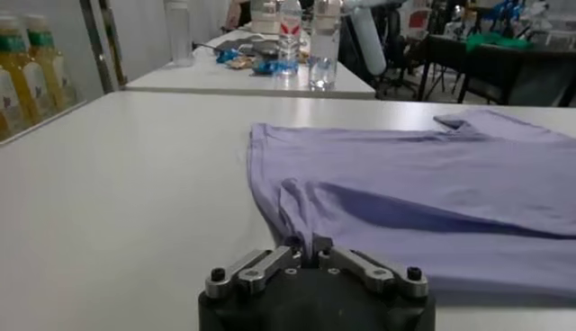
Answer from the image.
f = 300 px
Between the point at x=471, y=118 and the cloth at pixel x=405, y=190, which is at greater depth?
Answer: My answer is the point at x=471, y=118.
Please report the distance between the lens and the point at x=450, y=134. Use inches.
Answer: Maybe 18.0 in.
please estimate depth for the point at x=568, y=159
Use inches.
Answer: Its depth is about 15.9 in.
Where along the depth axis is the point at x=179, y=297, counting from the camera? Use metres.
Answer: Around 0.201 m.
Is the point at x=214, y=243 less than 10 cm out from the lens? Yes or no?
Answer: No.
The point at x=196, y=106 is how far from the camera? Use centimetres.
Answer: Maybe 55.7 cm.
